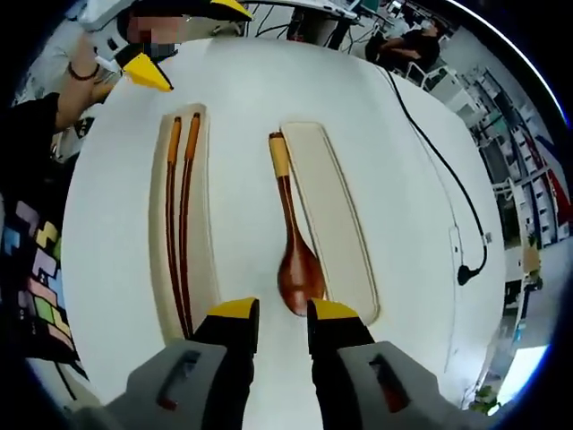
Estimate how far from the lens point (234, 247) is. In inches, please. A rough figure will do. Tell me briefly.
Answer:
Close to 6 inches.
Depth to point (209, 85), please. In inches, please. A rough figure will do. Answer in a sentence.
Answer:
It's about 8 inches away.
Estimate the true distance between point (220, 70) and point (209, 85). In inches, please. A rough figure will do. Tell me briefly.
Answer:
Approximately 2 inches.
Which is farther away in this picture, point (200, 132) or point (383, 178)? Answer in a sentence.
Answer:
Point (383, 178) is the more distant one.
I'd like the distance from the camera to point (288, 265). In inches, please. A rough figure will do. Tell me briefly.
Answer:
Close to 6 inches.
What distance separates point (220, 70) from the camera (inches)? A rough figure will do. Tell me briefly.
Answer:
Roughly 9 inches.
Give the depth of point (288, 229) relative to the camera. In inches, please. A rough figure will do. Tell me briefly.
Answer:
Close to 7 inches.
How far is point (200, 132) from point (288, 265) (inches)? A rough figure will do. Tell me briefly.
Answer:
~6 inches
